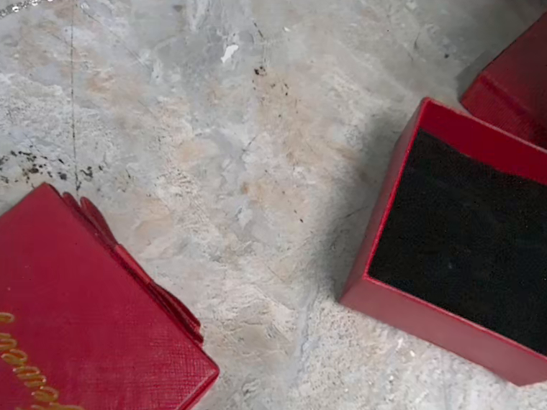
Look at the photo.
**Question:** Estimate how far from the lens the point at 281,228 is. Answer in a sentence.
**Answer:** The point at 281,228 sits 0.207 m from the camera.

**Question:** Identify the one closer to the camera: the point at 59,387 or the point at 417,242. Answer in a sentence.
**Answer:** In this photo, of the point at 59,387 and the point at 417,242, the one closer to the camera is the point at 59,387.

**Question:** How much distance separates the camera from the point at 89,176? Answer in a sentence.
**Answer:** From where the picture was taken, the point at 89,176 is about 0.204 m away.

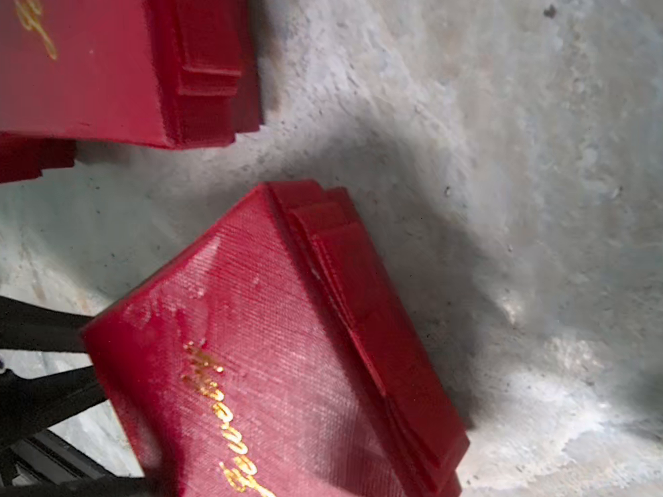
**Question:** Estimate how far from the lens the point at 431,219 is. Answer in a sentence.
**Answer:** The point at 431,219 sits 0.119 m from the camera.

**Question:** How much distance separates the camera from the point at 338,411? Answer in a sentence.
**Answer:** From where the picture was taken, the point at 338,411 is about 0.108 m away.

